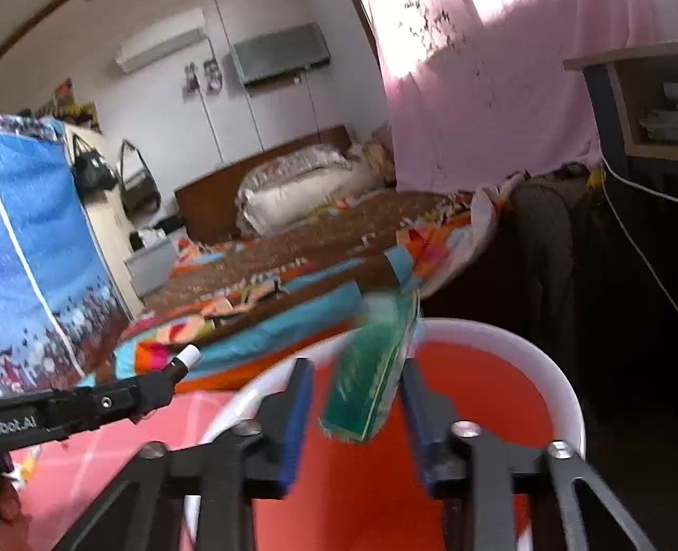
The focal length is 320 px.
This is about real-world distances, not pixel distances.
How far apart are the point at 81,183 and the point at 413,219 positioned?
1.887m

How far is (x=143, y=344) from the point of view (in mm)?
570

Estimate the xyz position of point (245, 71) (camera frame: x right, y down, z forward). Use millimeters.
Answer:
(-741, -1593, 2084)

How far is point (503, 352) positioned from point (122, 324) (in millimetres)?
1920

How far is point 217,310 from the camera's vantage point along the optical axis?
0.807 metres

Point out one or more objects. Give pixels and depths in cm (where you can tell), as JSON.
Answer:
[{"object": "green packet", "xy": [375, 380], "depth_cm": 10.7}, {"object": "blue patterned sheet", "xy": [12, 249]}, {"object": "white cable", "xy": [670, 300]}]

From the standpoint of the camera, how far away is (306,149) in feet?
6.717

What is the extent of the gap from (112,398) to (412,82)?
1583 millimetres

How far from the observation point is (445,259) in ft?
1.924

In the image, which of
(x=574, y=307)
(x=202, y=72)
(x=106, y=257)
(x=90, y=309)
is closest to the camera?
(x=574, y=307)

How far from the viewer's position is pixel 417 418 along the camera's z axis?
0.084 metres

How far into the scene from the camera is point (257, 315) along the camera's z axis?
59.3cm

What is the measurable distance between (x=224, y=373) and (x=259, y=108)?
7.665 feet

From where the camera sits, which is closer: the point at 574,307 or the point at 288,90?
the point at 574,307

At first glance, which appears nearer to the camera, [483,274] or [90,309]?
[483,274]

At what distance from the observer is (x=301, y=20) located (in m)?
2.107

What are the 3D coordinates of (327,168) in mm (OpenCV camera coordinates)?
(-73, -670, 1950)

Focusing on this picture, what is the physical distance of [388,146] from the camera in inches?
76.45
